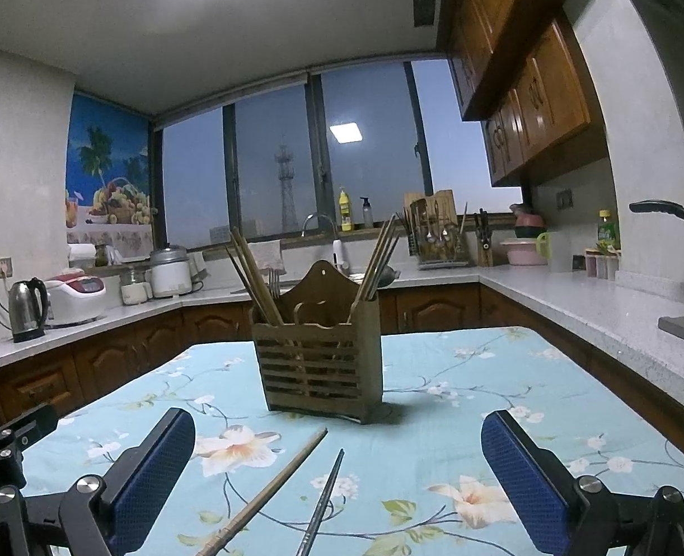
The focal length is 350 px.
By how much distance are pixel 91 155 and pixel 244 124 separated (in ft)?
3.639

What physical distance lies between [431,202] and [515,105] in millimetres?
675

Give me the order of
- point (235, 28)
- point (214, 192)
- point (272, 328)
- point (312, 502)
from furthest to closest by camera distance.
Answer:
point (214, 192) > point (235, 28) > point (272, 328) > point (312, 502)

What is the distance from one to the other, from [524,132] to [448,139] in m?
0.833

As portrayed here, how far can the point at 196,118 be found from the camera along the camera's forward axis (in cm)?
232.3

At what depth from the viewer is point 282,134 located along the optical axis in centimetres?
222.4

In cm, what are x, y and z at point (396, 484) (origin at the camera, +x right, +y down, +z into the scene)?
(4.6, 16.8, 24.5)

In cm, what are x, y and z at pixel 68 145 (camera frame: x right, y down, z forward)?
(-164.9, -86.3, 150.0)

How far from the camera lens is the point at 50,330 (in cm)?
104.9

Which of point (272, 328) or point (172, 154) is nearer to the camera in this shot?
point (272, 328)

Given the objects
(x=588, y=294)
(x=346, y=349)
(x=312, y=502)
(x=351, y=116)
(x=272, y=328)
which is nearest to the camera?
(x=312, y=502)

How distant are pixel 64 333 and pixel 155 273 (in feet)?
3.187

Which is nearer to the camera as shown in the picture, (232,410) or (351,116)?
(232,410)

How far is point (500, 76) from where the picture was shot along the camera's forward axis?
122.2cm

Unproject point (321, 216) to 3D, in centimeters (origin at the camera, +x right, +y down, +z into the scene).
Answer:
(-12.4, -36.9, 204.5)

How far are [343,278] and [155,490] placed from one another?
37.1 centimetres

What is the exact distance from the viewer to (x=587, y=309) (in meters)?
0.534

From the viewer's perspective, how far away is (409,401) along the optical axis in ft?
1.317

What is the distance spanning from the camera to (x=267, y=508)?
0.736 ft

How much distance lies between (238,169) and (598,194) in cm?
217.6

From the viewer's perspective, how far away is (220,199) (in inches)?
91.33

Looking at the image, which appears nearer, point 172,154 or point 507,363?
point 507,363

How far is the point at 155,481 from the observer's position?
0.068m
